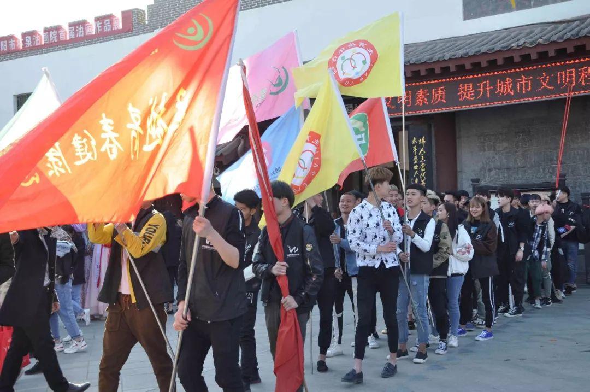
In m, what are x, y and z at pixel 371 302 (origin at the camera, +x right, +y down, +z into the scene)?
(0.76, 1.06, 6.60)

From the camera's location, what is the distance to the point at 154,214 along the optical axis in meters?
5.30

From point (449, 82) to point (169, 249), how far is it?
751cm

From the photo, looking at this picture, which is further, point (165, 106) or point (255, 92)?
point (255, 92)

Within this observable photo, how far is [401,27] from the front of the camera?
26.0 ft

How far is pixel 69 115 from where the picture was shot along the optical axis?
3943 millimetres

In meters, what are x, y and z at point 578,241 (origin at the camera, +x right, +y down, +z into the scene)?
(5.28, 0.85, 12.38)

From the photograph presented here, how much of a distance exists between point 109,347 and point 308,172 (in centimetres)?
255

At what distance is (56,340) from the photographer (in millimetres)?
8820

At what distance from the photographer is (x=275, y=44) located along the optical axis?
9438 mm

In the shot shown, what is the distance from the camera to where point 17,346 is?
5930 mm

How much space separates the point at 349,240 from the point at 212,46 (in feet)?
9.77

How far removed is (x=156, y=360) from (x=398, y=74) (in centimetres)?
437

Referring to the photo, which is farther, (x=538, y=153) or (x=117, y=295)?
(x=538, y=153)

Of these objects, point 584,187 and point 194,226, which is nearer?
point 194,226

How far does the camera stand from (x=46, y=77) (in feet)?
19.9

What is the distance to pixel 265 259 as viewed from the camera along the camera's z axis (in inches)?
222

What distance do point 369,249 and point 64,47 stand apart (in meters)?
19.4

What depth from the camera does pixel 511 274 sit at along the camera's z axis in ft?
33.9

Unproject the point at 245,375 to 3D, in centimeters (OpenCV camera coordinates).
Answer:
(-49, 175, 648)

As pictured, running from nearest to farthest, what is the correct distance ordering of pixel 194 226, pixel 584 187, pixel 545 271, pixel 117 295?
1. pixel 194 226
2. pixel 117 295
3. pixel 545 271
4. pixel 584 187

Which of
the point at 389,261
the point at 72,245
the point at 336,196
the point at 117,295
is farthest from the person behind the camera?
the point at 336,196

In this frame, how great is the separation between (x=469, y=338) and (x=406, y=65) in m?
7.53
